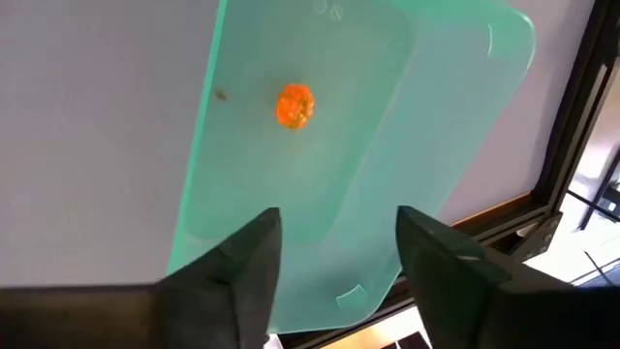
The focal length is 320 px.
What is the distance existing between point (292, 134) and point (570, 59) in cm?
21.3

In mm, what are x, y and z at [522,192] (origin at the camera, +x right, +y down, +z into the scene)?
(202, 16, 295)

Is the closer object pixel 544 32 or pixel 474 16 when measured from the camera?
pixel 474 16

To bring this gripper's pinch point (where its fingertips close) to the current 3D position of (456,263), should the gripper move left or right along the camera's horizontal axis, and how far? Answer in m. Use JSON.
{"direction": "right", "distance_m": 0.022}

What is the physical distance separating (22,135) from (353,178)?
18.0cm

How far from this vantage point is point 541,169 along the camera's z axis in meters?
0.285

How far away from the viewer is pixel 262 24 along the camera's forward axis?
5.92 inches

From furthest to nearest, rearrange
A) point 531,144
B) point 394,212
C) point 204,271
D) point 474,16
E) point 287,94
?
1. point 531,144
2. point 394,212
3. point 287,94
4. point 474,16
5. point 204,271

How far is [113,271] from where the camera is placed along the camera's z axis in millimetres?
193

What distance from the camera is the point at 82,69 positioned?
13.6cm

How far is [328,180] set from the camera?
0.213 metres

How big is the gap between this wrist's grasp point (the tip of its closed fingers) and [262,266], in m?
0.039

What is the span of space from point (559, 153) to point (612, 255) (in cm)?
342.2

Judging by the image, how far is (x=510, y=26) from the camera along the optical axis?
0.412 feet

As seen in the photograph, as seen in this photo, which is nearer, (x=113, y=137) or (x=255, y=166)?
(x=113, y=137)

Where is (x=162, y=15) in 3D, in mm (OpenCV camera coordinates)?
(-64, -69, 136)

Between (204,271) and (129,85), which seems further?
(129,85)

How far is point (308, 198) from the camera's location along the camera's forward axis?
0.216 m

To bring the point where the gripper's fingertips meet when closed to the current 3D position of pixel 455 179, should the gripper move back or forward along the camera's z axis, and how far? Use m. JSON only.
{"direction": "forward", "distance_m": 0.053}

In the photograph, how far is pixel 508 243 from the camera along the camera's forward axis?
31.0 cm

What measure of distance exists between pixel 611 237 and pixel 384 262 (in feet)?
10.728

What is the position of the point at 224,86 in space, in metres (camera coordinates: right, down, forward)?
(-0.043, -0.045, 0.159)

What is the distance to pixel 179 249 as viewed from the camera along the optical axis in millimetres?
201

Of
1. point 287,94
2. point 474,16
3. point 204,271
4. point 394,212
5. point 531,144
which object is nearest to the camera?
point 204,271

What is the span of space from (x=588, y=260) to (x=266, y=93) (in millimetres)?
3427

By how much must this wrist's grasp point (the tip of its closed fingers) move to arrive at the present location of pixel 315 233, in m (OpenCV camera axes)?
(-0.006, 0.025, 0.126)
